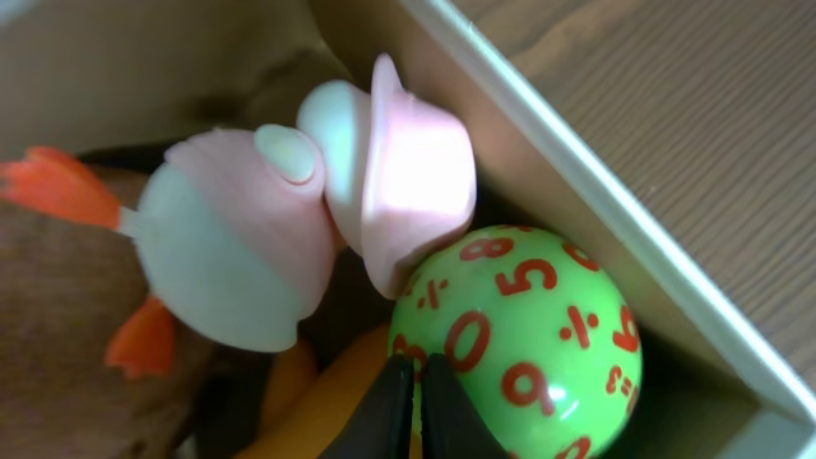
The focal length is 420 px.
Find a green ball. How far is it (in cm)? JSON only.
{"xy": [511, 305], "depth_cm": 8.5}
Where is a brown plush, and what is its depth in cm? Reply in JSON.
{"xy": [78, 413], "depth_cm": 11.1}
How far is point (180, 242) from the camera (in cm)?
9.9
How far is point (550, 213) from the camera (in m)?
0.102
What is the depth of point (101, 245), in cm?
11.3
